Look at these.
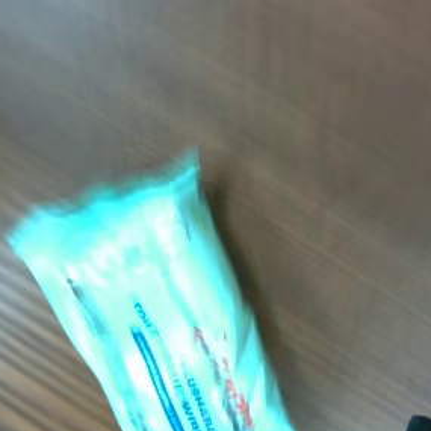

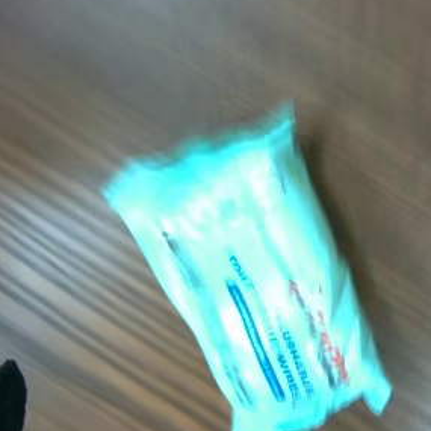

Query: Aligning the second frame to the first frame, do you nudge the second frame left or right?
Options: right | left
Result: left
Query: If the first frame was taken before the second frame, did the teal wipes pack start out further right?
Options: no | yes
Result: no
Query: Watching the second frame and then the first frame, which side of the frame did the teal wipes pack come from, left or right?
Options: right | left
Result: right
